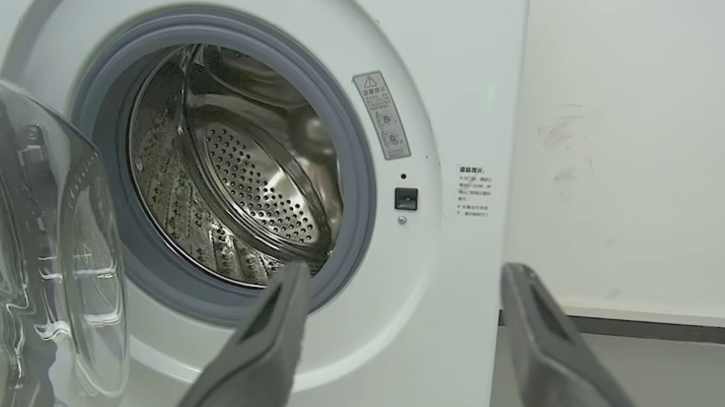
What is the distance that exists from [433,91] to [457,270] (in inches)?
6.67

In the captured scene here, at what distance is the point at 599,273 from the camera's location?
40.29 inches

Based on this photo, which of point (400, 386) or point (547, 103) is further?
point (547, 103)

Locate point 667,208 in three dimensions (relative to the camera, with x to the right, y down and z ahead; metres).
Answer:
(0.626, 0.008, 0.959)

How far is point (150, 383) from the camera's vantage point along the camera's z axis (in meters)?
0.605

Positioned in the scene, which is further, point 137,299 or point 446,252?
point 137,299

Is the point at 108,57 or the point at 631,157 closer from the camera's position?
the point at 108,57

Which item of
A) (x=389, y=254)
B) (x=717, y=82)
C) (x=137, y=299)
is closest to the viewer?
(x=389, y=254)

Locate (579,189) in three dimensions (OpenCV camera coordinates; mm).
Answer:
(449, -30, 987)

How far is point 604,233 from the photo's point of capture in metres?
0.998

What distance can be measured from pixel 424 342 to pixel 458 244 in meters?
0.117

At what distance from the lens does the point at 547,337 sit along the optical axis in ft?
0.279

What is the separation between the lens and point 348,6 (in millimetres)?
434

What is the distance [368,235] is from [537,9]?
2.157 ft

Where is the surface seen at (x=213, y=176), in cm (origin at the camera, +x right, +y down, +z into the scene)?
(-28.2, -4.9, 95.2)

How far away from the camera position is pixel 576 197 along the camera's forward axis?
99.3 cm

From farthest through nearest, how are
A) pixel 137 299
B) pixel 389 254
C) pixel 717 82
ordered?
pixel 717 82 > pixel 137 299 > pixel 389 254

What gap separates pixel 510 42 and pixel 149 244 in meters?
0.475

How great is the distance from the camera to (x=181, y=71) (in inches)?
33.54

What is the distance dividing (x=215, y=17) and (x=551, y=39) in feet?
2.264

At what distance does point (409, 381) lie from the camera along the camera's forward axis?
20.41 inches

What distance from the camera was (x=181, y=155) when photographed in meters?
0.901

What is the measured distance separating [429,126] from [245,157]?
1.838ft
